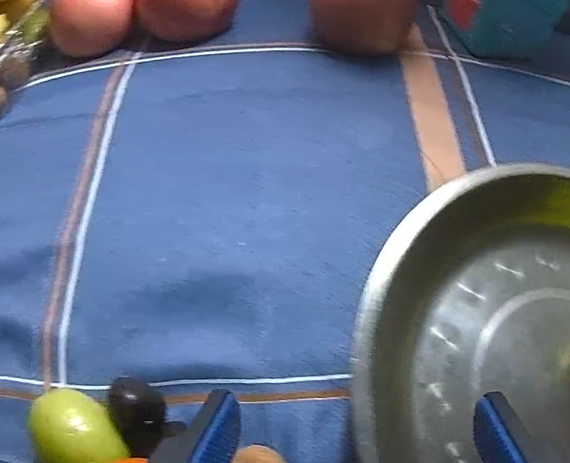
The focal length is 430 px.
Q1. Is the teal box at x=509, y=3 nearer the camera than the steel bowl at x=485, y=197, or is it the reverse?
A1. the steel bowl

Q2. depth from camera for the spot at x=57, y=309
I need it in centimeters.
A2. 19.6 cm

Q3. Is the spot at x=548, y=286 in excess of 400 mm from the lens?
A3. no

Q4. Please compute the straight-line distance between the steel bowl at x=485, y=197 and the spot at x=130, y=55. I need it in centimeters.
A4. 26.7 cm

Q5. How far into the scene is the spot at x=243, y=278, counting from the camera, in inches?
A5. 8.0 in

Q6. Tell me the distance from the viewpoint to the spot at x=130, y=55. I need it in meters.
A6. 0.291 m

